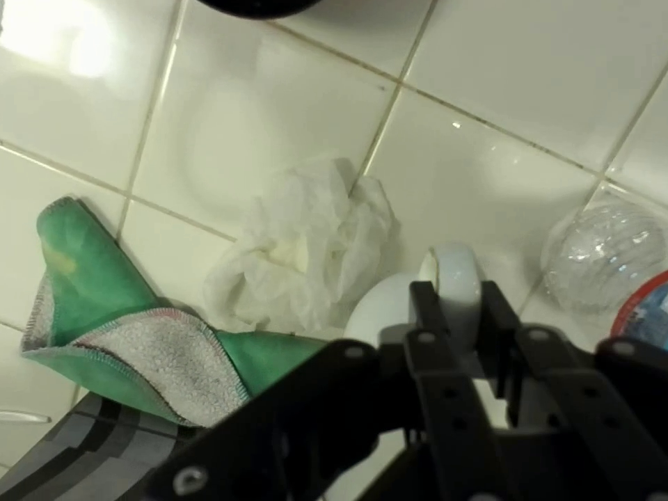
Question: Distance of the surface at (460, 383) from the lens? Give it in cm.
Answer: 10.0 centimeters

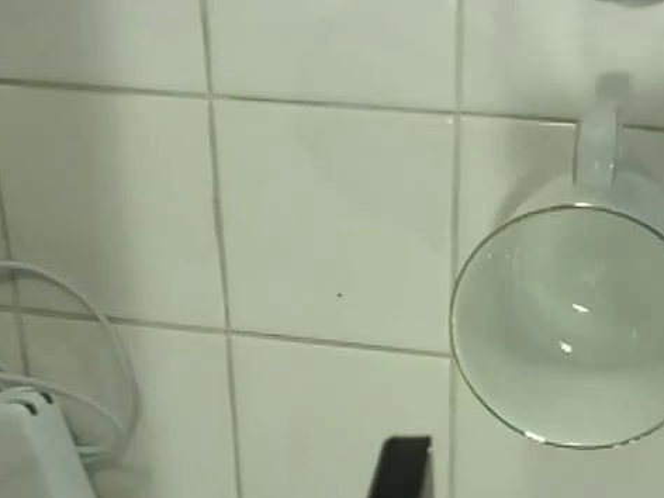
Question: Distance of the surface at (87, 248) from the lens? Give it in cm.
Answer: 52.8 centimeters

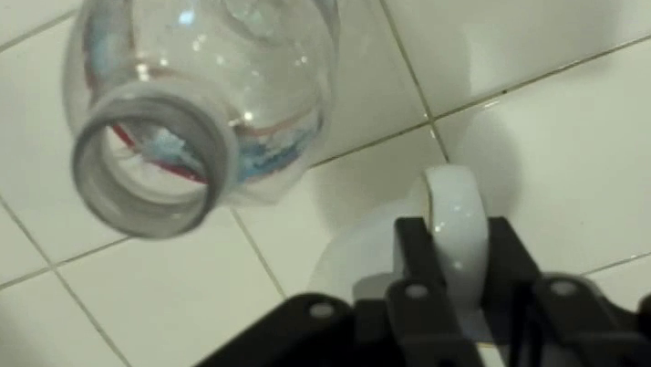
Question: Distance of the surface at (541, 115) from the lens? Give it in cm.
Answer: 30.4 centimeters

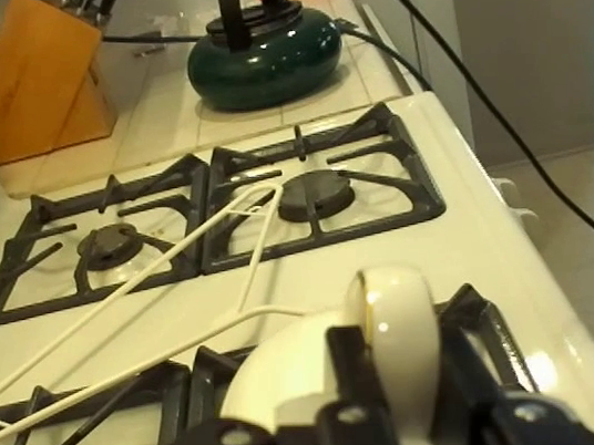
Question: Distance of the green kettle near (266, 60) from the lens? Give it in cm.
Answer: 120.4 centimeters

